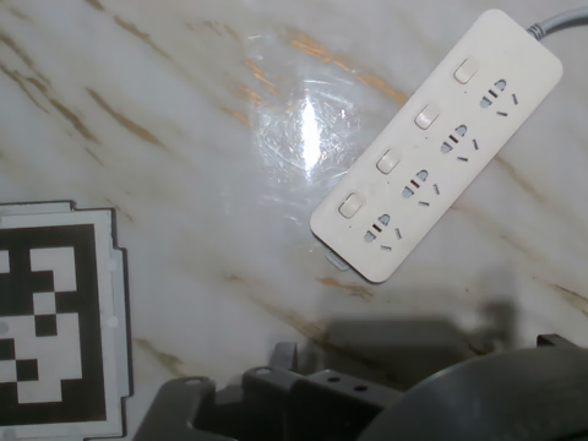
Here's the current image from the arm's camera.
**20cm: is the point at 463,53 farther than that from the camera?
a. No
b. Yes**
b.

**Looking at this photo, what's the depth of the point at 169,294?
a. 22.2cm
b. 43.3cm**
b.

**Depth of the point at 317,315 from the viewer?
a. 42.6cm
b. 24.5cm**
a.

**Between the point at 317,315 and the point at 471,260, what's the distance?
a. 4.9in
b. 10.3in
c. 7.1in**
a.

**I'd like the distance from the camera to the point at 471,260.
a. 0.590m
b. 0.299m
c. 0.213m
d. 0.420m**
d.

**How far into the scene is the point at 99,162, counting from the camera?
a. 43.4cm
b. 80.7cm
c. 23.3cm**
a.

